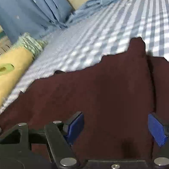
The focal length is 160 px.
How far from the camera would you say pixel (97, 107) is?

Pixel (97, 107) sits about 31.8cm away.

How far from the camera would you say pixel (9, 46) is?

Pixel (9, 46) sits about 175.3cm away.

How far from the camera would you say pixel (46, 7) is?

Pixel (46, 7) sits about 122.8cm away.

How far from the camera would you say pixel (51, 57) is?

Pixel (51, 57) sits about 86.9cm away.

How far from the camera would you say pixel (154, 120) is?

Pixel (154, 120) sits about 10.1cm away.

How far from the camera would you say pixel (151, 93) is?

Pixel (151, 93) sits about 24.5cm away.

